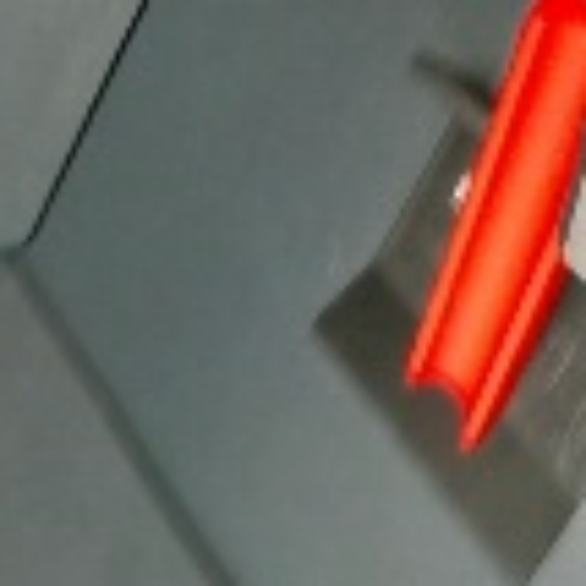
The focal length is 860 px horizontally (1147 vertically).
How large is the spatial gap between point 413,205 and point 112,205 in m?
0.18

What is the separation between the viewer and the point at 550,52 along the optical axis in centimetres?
26.4

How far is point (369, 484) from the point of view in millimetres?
408

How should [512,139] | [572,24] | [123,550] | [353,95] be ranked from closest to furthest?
[572,24]
[512,139]
[353,95]
[123,550]

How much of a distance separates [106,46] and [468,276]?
23.5 centimetres

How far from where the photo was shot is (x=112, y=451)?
0.47 meters

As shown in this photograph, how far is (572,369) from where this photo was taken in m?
0.35

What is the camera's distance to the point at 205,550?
456 mm

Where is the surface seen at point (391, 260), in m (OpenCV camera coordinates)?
(0.045, -0.012, 0.389)

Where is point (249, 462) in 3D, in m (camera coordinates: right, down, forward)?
(-0.021, 0.063, 0.441)

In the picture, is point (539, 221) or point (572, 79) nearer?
point (572, 79)

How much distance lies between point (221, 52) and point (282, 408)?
0.459 feet

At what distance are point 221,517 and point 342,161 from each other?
0.495 feet

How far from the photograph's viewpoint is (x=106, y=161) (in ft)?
1.58

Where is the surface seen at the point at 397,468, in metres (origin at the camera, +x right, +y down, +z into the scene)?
(0.049, 0.060, 0.401)

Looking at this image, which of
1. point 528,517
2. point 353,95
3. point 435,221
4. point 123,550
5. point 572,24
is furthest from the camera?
point 123,550

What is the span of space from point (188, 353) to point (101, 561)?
0.287 ft

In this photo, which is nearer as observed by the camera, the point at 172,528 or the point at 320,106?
the point at 320,106

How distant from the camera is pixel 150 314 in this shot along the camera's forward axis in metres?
0.47

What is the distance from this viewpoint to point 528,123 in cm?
28.2

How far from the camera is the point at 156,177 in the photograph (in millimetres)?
464

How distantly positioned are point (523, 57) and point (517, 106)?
0.02 metres
